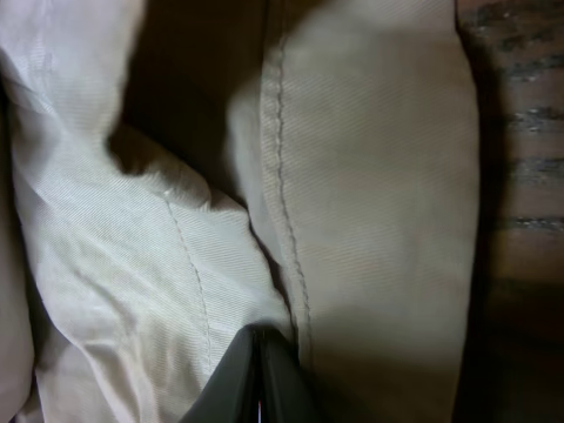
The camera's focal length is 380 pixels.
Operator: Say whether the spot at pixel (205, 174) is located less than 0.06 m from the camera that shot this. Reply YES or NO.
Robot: NO
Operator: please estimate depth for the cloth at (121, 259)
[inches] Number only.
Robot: 4.6
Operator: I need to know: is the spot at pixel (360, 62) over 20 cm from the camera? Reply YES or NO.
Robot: NO
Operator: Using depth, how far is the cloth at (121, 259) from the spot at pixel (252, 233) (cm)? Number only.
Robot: 4.9
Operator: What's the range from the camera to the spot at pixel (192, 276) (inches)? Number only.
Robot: 4.2
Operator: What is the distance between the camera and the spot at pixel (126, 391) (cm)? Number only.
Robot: 12.9
